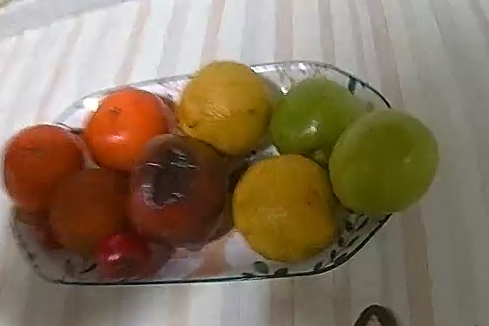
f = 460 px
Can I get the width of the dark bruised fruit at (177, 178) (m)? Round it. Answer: 0.05 m
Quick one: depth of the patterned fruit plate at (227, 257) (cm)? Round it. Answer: 27 cm
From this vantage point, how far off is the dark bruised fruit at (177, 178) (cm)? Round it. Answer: 23 cm
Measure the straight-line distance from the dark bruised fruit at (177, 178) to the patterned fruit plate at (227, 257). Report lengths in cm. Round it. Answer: 6 cm
